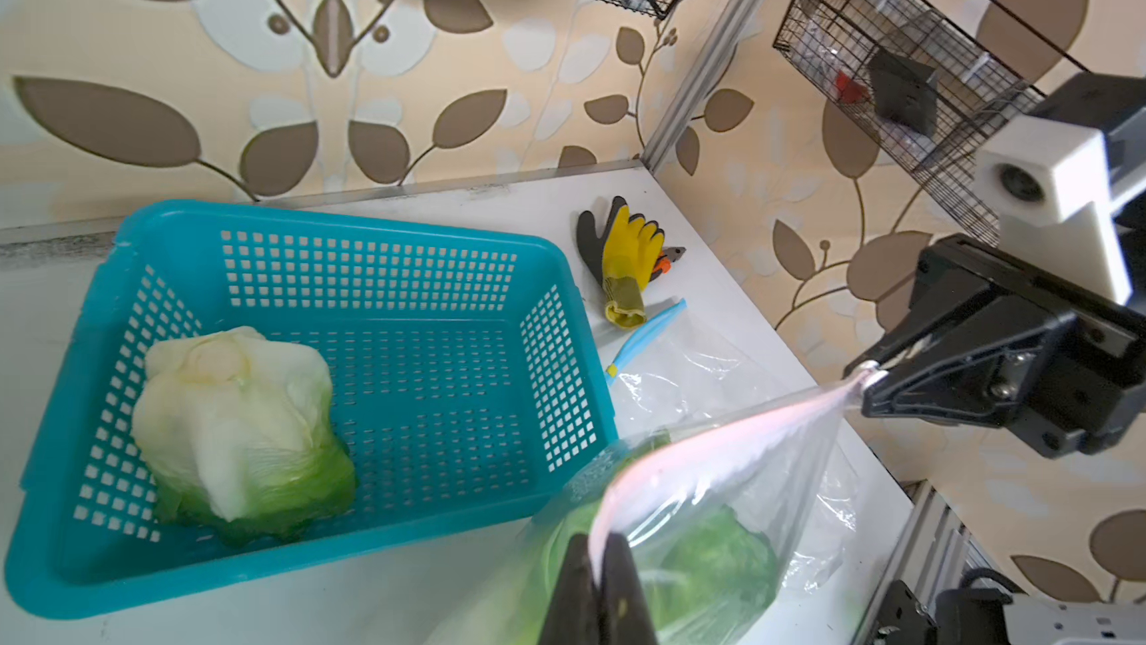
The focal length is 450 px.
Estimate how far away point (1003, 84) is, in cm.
52.2
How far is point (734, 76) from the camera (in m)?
0.79
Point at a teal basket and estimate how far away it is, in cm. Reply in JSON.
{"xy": [443, 318], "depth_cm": 50.3}
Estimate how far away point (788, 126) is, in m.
0.75
